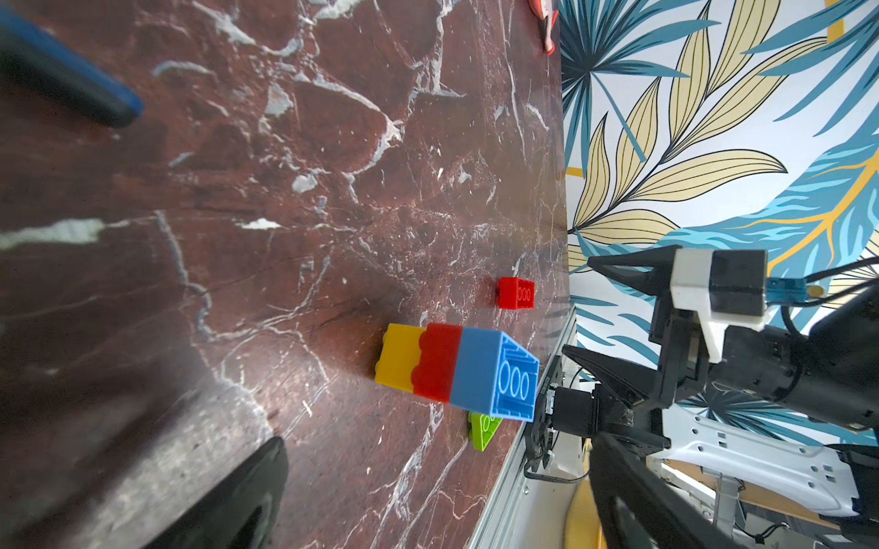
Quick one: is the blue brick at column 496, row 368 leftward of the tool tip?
no
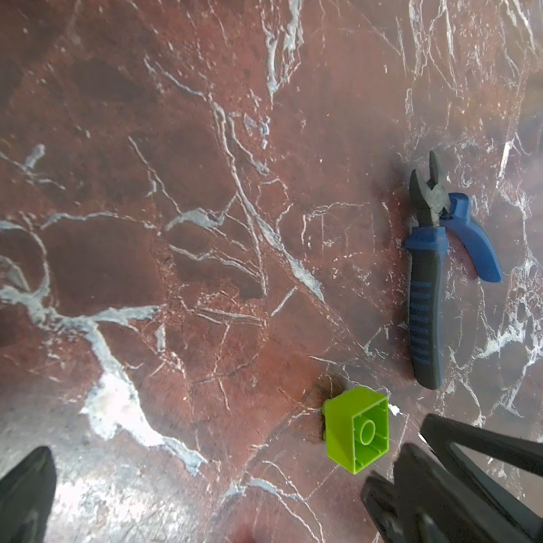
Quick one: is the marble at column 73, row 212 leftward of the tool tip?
yes
